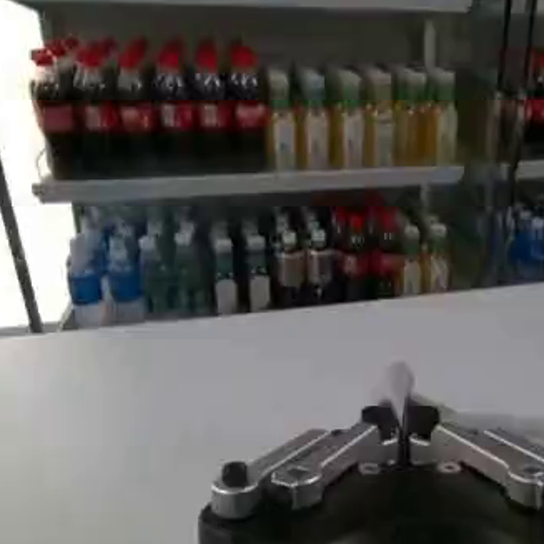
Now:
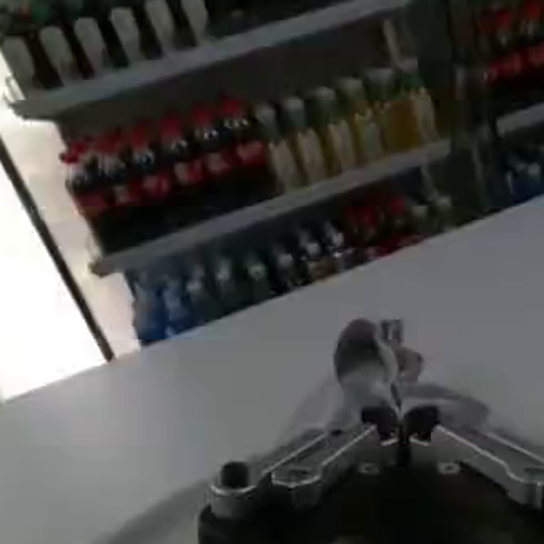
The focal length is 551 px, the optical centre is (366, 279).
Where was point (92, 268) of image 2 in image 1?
[35, 190]
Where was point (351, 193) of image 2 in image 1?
[344, 191]
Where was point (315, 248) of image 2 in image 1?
[291, 239]
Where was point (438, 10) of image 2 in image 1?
[495, 30]
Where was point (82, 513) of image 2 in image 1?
out of view
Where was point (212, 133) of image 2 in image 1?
[214, 81]
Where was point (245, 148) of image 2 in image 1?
[246, 109]
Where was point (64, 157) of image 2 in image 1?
[36, 55]
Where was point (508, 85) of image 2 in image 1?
[537, 130]
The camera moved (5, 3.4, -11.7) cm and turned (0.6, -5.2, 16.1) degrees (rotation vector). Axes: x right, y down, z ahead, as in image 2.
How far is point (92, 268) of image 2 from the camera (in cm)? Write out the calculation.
Match in image 1: (35, 190)
Lens distortion: small
Corrected for the turn = (35, 190) rotated by (-0.6, 5.2, -16.1) degrees = (89, 284)
Shift in y = 284 - 268 = 16 px
Pixels from centre = 284 - 279 = 5 px
Depth = (focal length * move down - pixels from centre * move ahead) / shift = (551 * 3.4 - 5 * (-11.7)) / 16 = (1873.4 - (-58.5)) / 16 = 1931.9 / 16 = 120.7 cm
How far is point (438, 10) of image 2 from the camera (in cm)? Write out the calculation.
Match in image 1: (495, 30)
Lens distortion: small
Corrected for the turn = (495, 30) rotated by (-0.6, 5.2, -16.1) degrees = (472, -1)
Shift in x = 472 - 438 = 34 px
Pixels from centre = 472 - 366 = 106 px
Depth = (focal length * move right - pixels from centre * move ahead) / shift = (551 * 5 - 106 * (-11.7)) / 34 = (2755 - (-1240.2)) / 34 = 3995.2 / 34 = 117.5 cm
